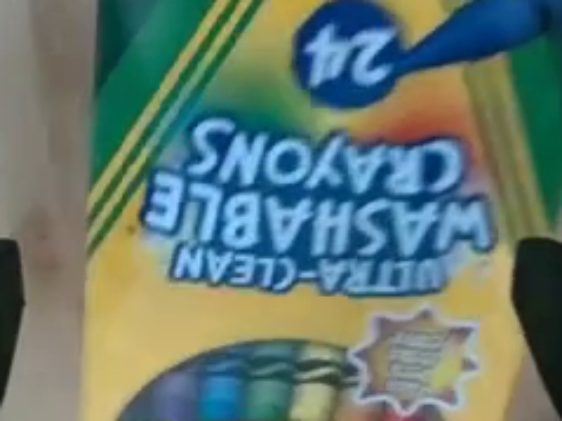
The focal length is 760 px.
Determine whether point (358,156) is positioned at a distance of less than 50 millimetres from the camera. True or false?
False.
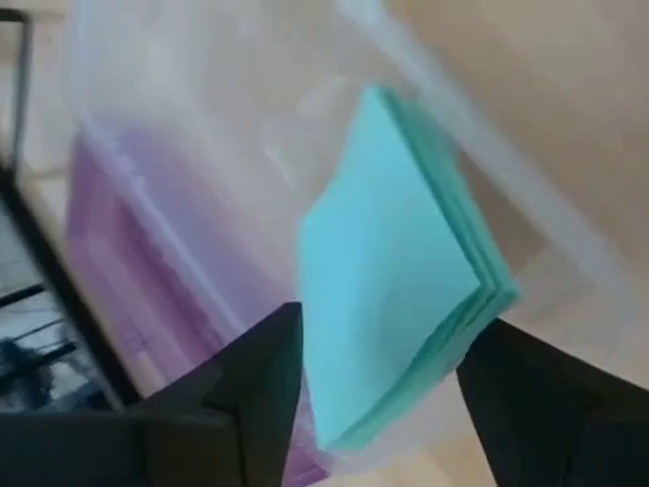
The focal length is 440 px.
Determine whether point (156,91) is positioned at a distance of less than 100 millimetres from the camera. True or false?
False.
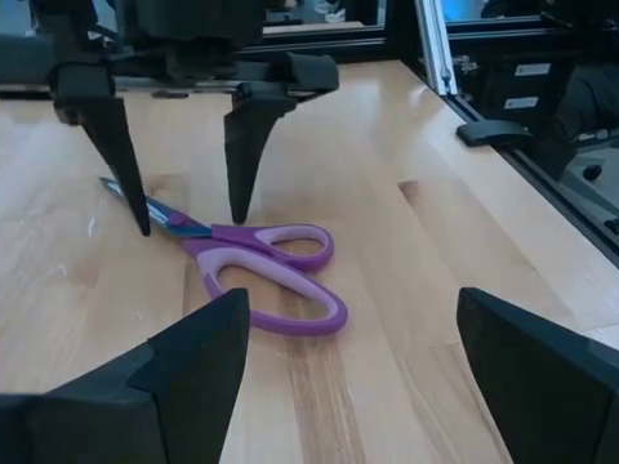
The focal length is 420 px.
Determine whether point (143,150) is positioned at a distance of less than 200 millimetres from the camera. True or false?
False.
